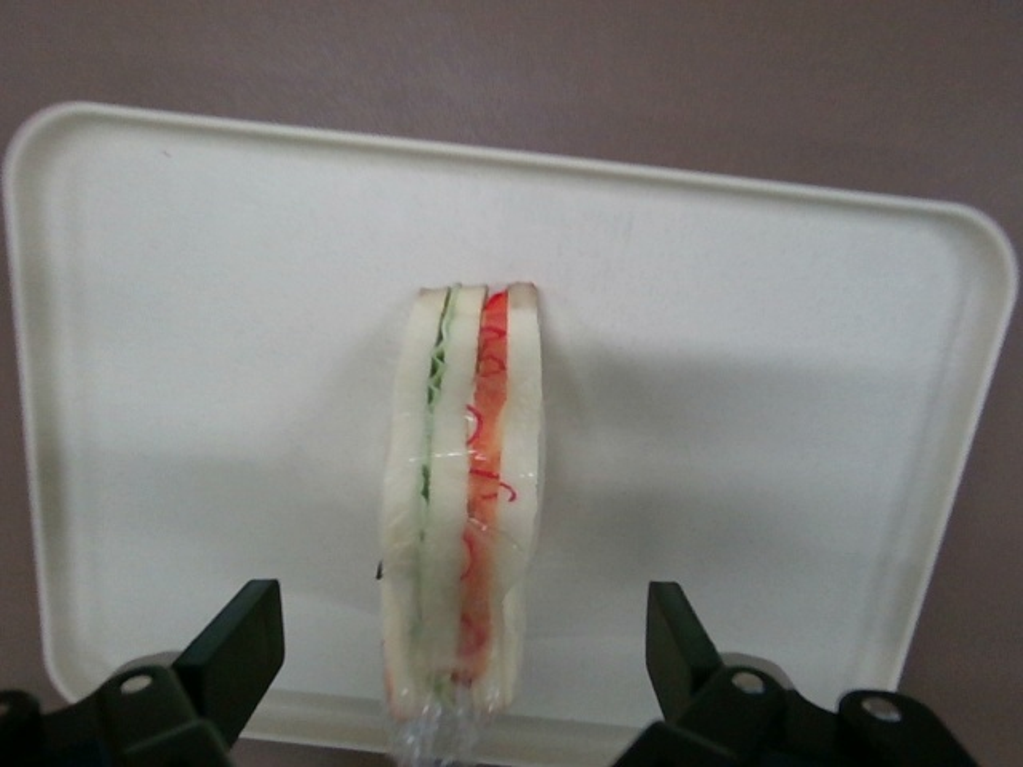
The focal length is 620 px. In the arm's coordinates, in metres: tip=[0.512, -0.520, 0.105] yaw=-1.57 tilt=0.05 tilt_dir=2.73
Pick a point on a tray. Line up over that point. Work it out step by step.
Tray: at (769, 352)
Spot straight below the gripper: (474, 562)
Error right in the picture ≈ 0.114 m
Error up in the picture ≈ 0.048 m
Picture right, in the arm's axes = (cos(yaw), sin(yaw)) = (cos(-1.57), sin(-1.57)) = (0.001, -1.000)
Picture up, in the arm's axes = (-sin(yaw), cos(yaw)) = (1.000, 0.001)
Move = error right * picture right + error up * picture up = 0.114 * (0.001, -1.000) + 0.048 * (1.000, 0.001) = (0.048, -0.114) m
New position = tip + move = (0.512, -0.520) + (0.048, -0.114) = (0.560, -0.634) m
Distance to move = sqrt(0.048^2 + (-0.114)^2) = 0.124 m
Lined up before moving (within 0.02 m)? 0.124 >= 0.02, so no
